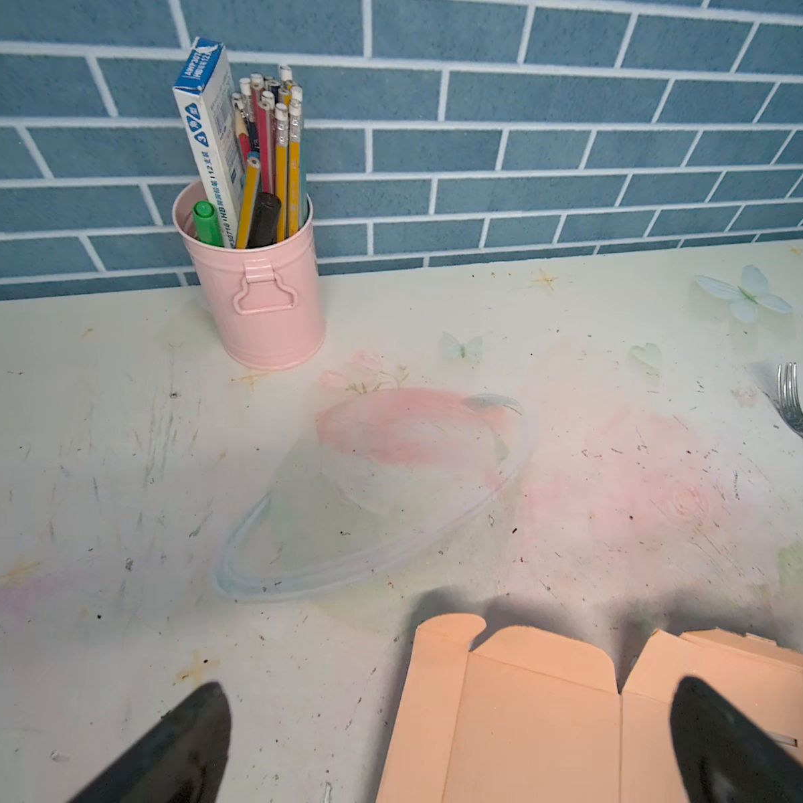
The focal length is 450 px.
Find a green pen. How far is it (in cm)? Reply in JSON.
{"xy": [203, 213], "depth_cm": 28.9}
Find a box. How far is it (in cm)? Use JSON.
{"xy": [514, 726], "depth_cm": 28.9}
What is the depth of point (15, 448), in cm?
34.4
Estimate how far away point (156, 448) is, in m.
0.357
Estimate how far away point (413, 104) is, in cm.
38.7
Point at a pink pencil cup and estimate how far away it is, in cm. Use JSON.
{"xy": [260, 286], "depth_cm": 33.6}
